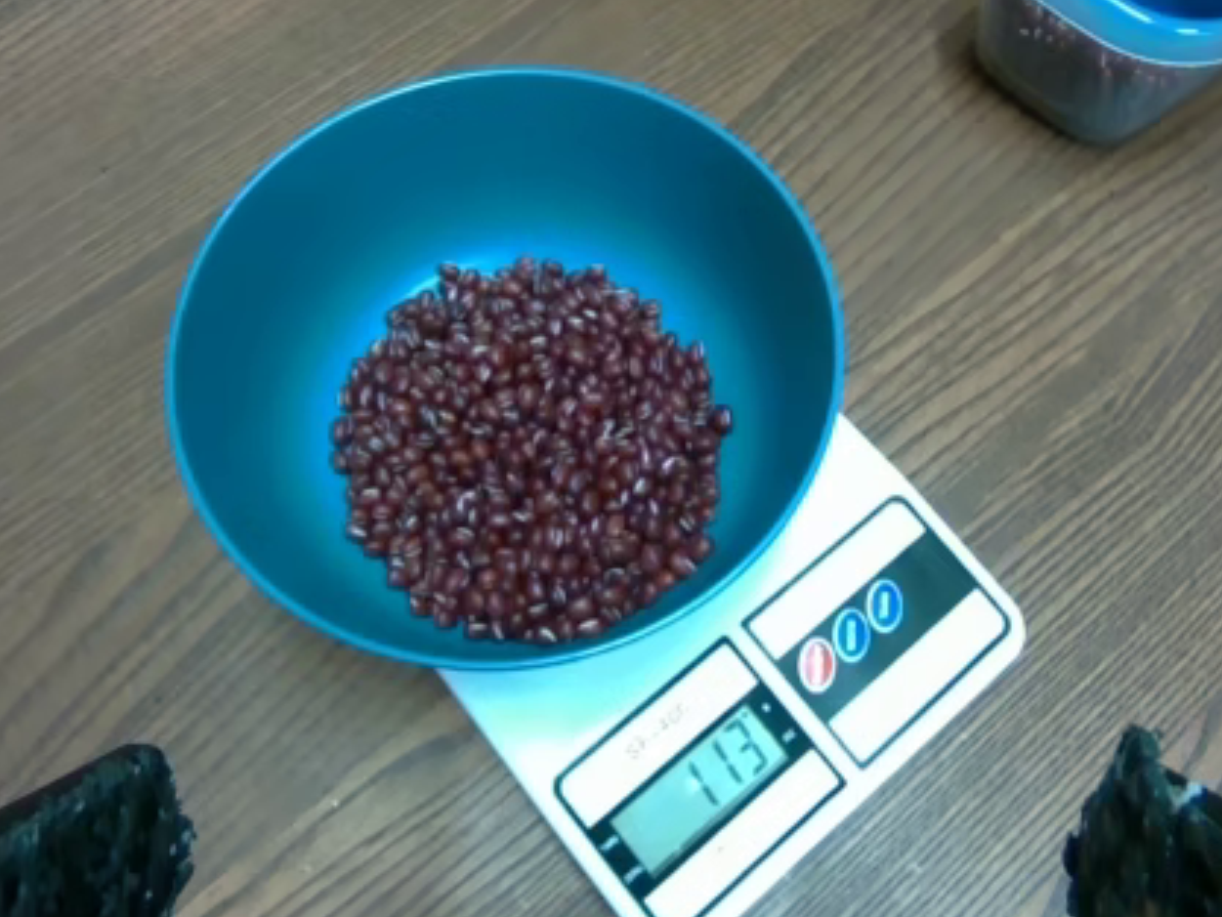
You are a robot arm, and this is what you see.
<question>If a gripper can open just wide enough to grasp the teal bowl near [484, 168], can it open wide enough to grasp the display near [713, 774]?</question>
<answer>Yes.</answer>
<question>If the teal bowl near [484, 168] rested centered on top of the display, would it hide the display from a camera looking straight down?</question>
<answer>Yes.</answer>
